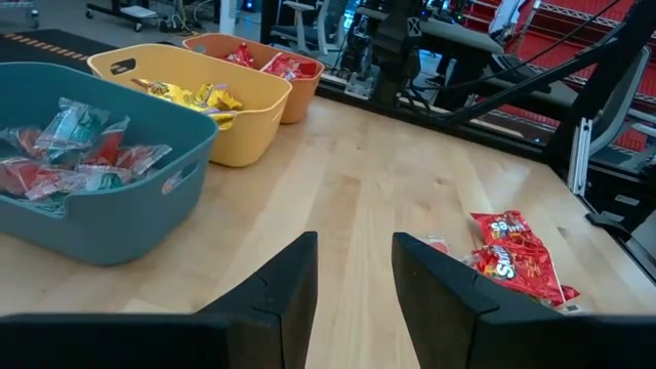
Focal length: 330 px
(1) Of the two, pixel 494,125 and pixel 536,283, which one is farther back?
Solution: pixel 494,125
(2) Along the viewing direction, how far away is pixel 474,62 in m? Digits only.
Solution: 1.010
(3) How far from the camera would you say pixel 104,108 is in m? Digits only.
Solution: 0.315
(4) How far apart are pixel 123,204 and pixel 494,125 in real space, point to point in m? Digits only.
Solution: 0.748
(5) How much distance lies between pixel 104,108 and pixel 536,283, point to point in m? Digits only.
Solution: 0.433
(6) From the camera's viewpoint, is pixel 123,204 closer in than pixel 302,275?
Solution: No.
(7) depth from camera for pixel 59,26
Give it in m. Digits only.
Solution: 3.153
(8) what is distance between pixel 59,26 and pixel 302,275
Give it in m. Digits only.
Solution: 4.318
